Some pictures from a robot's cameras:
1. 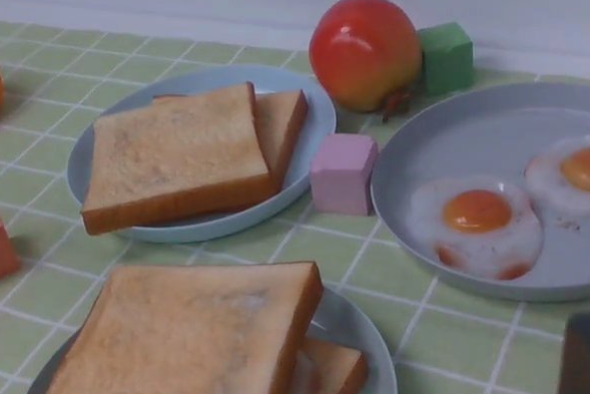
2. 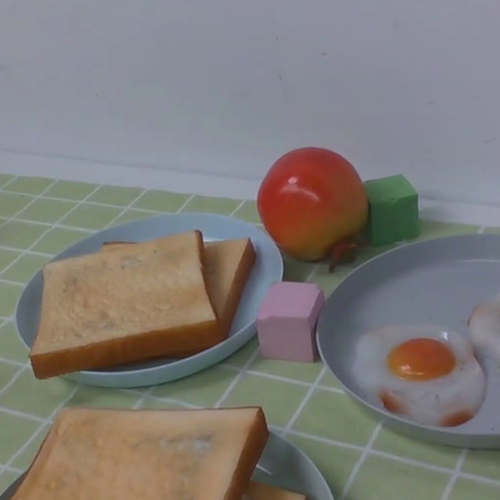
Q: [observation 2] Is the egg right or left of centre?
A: right
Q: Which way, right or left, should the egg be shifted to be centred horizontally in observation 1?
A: left
